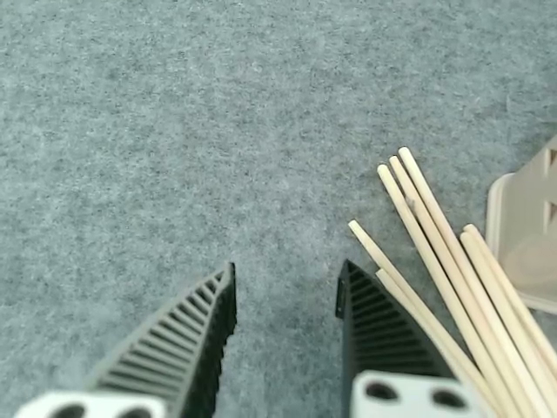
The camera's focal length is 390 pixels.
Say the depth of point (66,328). 0.181 meters.
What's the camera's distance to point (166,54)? 0.246 meters.
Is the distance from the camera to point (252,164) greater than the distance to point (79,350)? Yes.
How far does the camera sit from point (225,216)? 0.204 meters.
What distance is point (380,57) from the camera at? 0.247 meters.
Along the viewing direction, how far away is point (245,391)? 0.173 meters.
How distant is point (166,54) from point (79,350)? 0.176 meters.
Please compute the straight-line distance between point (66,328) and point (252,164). 0.121 meters.
